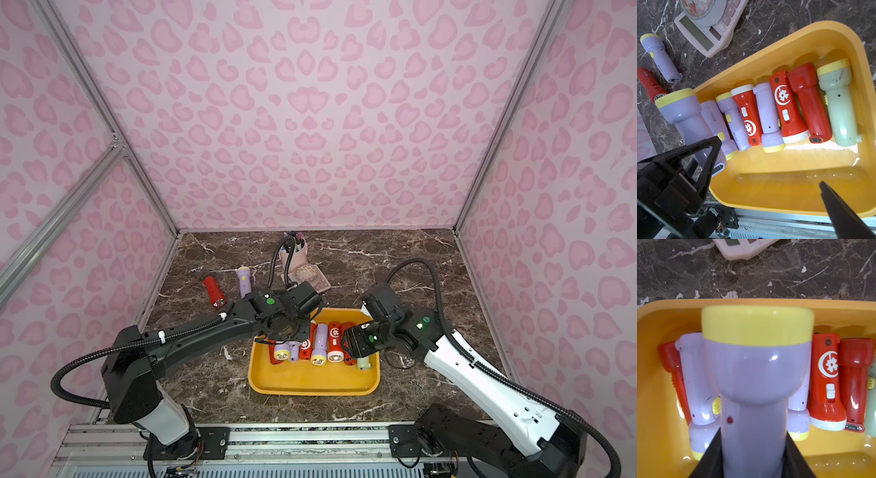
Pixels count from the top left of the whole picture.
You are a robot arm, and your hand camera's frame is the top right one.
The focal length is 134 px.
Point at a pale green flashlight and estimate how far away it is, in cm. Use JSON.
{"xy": [838, 107], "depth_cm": 19.9}
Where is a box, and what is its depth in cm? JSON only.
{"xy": [794, 186], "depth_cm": 26.8}
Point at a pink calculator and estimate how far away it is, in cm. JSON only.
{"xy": [703, 35], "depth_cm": 29.4}
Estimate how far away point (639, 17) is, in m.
0.42
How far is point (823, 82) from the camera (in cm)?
20.0
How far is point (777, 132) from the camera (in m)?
0.25
